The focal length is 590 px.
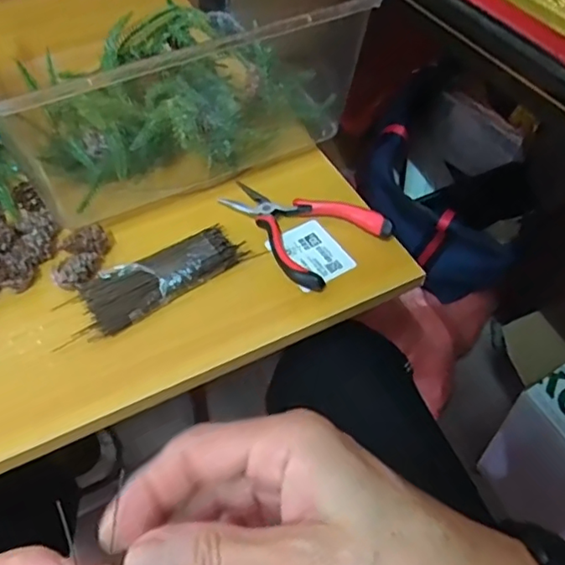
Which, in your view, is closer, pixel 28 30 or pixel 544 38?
pixel 544 38

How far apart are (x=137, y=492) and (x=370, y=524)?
8.4 cm

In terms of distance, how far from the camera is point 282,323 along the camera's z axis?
440 mm

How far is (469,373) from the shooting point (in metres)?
1.010

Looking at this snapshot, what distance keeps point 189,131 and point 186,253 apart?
0.102 m

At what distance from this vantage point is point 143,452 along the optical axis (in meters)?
0.893

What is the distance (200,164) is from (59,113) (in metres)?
0.127

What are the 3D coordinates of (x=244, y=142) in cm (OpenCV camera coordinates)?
(-3.2, -12.0, 50.0)

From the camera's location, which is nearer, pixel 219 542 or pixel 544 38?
pixel 219 542

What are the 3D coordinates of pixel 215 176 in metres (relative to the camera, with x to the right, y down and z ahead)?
(-0.058, -0.091, 0.505)

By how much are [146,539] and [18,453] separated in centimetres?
21.8

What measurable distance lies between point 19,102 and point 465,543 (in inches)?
13.01

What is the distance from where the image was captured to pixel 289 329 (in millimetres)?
440

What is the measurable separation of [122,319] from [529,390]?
0.483 m

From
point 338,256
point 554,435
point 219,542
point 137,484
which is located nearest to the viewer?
point 219,542

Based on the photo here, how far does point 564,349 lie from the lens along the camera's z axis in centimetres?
68.7

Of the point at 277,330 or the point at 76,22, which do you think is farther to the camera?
the point at 76,22

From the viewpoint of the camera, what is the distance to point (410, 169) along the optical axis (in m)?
0.744

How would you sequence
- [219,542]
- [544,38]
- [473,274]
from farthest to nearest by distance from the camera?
1. [473,274]
2. [544,38]
3. [219,542]

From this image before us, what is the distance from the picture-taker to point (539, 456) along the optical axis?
701 millimetres

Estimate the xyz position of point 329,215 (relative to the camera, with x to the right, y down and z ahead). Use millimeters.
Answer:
(37, -54, 473)

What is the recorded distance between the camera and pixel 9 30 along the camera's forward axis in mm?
656

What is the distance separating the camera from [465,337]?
86.1 centimetres
